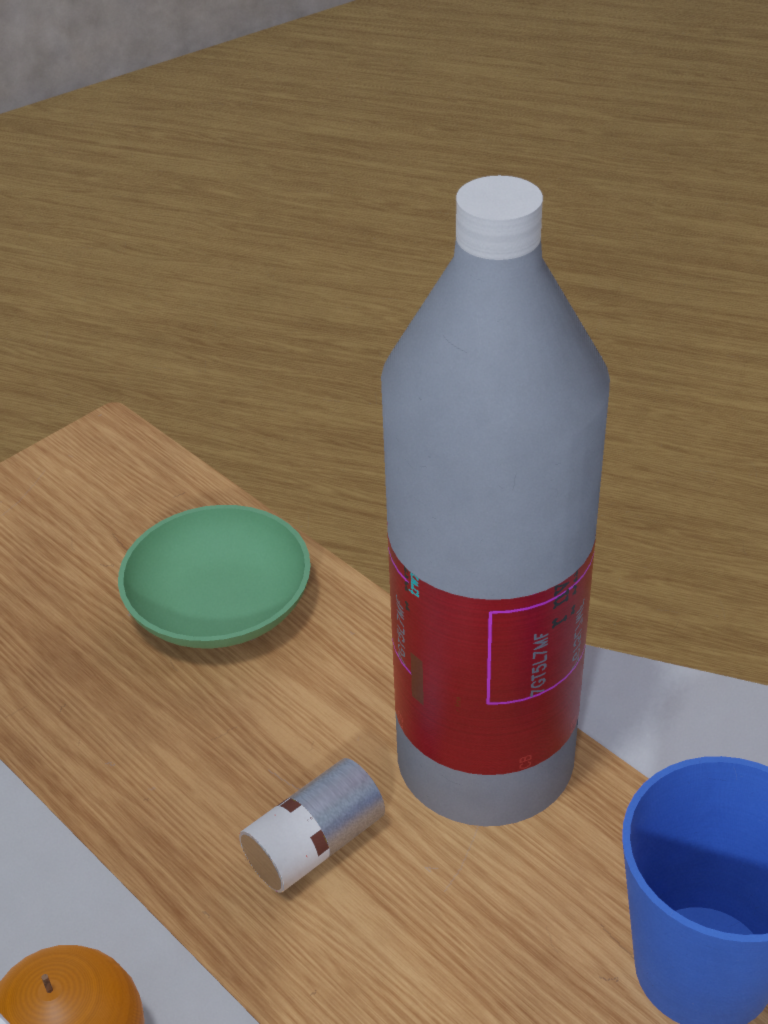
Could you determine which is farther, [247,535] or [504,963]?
[247,535]

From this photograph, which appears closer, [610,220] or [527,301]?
[527,301]

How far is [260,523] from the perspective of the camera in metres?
0.800

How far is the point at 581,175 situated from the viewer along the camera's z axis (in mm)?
2587

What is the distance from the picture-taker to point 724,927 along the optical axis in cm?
62.1

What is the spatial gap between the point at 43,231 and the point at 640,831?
7.049 ft

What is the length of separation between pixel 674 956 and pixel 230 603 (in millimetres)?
325

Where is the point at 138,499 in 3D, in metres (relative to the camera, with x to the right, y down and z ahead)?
(-0.148, -0.008, 0.849)

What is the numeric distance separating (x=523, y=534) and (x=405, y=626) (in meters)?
0.088

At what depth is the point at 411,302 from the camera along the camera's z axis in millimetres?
2303

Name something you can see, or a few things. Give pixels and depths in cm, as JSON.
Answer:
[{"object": "battery", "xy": [312, 824], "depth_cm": 63.6}, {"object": "cup", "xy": [707, 881], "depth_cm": 61.9}]

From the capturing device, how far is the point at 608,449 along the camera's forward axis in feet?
6.610

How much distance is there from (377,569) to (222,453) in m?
0.332

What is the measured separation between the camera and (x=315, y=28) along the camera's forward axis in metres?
3.094

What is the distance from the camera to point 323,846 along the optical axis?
63.8 centimetres

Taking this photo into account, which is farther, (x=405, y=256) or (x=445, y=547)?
(x=405, y=256)

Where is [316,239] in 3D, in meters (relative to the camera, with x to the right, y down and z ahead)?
(-0.117, -0.474, 2.455)

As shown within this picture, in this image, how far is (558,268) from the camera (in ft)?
7.751
